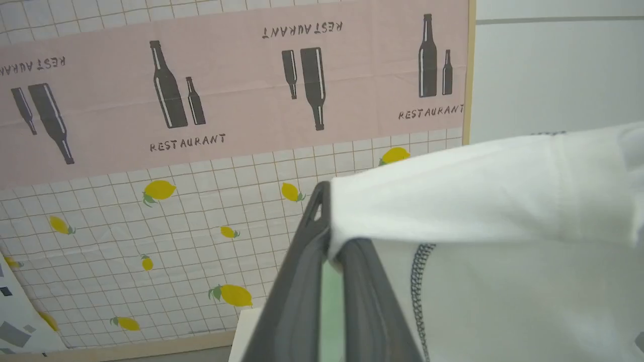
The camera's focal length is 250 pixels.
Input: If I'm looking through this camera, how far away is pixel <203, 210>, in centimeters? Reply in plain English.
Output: Along the camera's viewing axis, pixel <203, 210> is 62.2 centimeters out.
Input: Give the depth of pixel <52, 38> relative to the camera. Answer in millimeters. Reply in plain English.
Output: Measured from the camera, pixel <52, 38> is 464 millimeters away.
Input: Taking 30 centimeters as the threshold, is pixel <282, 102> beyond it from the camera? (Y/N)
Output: Y
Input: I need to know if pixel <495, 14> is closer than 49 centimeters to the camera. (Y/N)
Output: N
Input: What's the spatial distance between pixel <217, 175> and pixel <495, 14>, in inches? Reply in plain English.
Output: Pixel <217, 175> and pixel <495, 14> are 33.3 inches apart.
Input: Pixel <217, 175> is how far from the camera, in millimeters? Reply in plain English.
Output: Pixel <217, 175> has a depth from the camera of 598 millimeters.
